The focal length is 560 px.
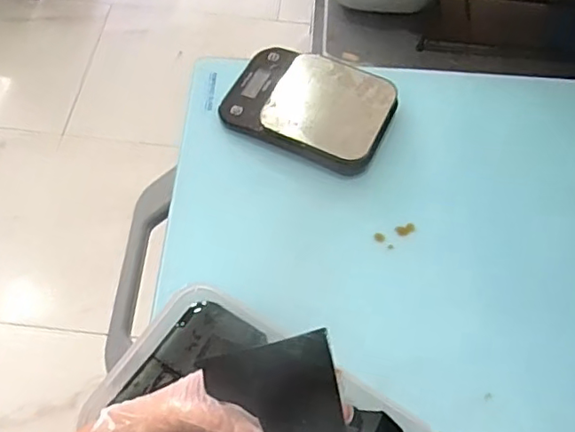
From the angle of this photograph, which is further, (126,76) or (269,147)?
(126,76)

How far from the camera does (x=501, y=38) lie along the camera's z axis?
0.843 m

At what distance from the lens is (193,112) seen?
67.5 cm

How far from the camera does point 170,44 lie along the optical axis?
1.884m

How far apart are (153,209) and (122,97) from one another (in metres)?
1.205

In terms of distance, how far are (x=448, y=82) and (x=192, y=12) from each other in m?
1.494

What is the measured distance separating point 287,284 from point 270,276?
21mm

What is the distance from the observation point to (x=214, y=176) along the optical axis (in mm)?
634

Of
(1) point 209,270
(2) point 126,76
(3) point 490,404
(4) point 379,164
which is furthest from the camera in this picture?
(2) point 126,76

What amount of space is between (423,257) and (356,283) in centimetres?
8.0

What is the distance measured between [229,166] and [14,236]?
1181 millimetres

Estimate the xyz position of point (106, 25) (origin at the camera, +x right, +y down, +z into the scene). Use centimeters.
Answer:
(-61.0, -64.3, 188.8)

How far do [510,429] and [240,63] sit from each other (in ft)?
1.731

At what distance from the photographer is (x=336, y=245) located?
1.972 feet

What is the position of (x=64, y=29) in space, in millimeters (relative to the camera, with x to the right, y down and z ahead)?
(-751, -626, 1879)

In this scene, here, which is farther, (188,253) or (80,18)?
(80,18)

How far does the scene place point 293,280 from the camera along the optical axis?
1.899 feet

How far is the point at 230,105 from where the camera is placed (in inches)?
26.65

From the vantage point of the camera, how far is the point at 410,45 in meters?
0.827

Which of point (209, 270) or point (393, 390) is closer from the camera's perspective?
point (393, 390)

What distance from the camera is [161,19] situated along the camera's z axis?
6.372 feet

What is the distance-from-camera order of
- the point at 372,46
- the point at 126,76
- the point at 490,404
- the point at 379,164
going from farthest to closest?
the point at 126,76 > the point at 372,46 > the point at 379,164 > the point at 490,404

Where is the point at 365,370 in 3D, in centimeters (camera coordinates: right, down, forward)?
(7.5, 14.8, 53.6)
